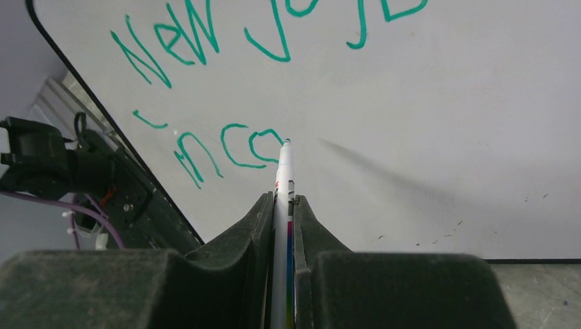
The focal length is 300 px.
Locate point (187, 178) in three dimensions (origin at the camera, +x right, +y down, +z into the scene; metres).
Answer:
(-0.101, 0.014, 0.277)

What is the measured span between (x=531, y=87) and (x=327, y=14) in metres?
0.120

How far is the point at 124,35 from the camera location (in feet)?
0.660

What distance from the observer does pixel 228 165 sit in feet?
0.832

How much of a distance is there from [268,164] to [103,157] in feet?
1.139

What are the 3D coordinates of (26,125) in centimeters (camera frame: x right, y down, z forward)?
(-32.8, -4.7, 35.7)

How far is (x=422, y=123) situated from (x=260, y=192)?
144mm

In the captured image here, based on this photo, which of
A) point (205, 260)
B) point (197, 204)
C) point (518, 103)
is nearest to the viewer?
point (205, 260)

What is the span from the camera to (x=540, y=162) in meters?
0.188

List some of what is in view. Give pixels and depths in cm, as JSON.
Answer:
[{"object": "white marker", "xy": [282, 206], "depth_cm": 12.8}]

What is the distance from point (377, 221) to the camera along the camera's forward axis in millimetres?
252

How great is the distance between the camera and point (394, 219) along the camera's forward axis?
0.246 m

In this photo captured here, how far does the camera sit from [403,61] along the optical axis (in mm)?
172

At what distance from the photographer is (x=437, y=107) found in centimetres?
18.3

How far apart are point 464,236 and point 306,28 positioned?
0.202 meters

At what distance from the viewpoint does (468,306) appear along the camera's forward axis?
3.0 centimetres

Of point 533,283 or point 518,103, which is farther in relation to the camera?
point 533,283

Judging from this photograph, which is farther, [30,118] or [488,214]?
[30,118]
